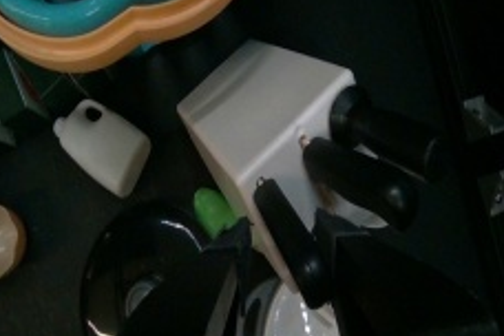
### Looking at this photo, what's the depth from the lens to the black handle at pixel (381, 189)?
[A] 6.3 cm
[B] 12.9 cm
[B]

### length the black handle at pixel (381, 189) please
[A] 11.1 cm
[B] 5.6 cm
[B]

